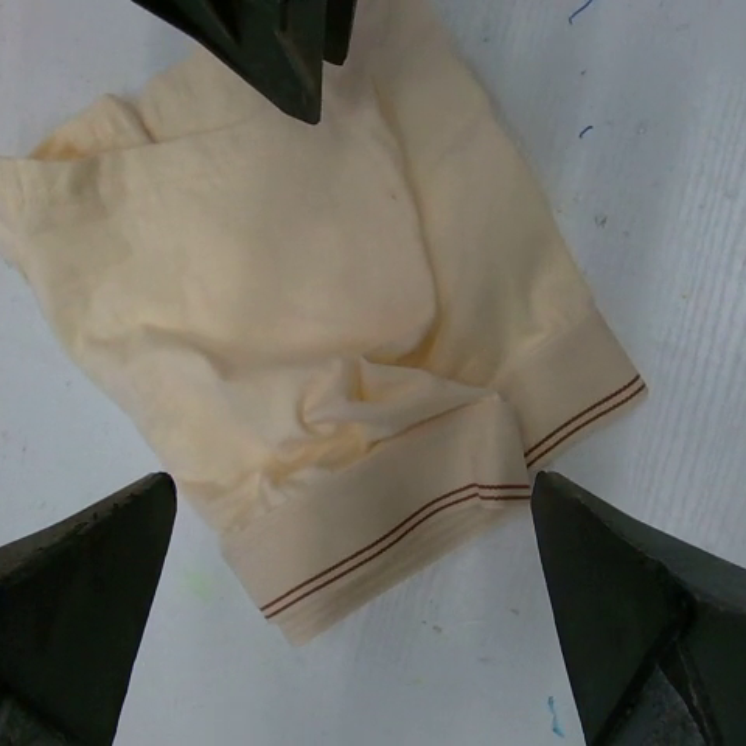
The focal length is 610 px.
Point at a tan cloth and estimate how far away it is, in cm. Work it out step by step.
Pixel: (339, 317)
Opposite edges: (177, 68), (470, 537)
Apparent span = √((470 − 177)² + (537 − 68)²) = 553 px
Real span ≈ 21.9 cm
Depth = focal length × real span ÷ apparent span = 610 × 21.9 ÷ 553 = 24.2 cm
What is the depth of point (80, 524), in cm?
10.4
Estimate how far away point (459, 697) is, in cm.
23.8
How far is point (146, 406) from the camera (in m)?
0.251
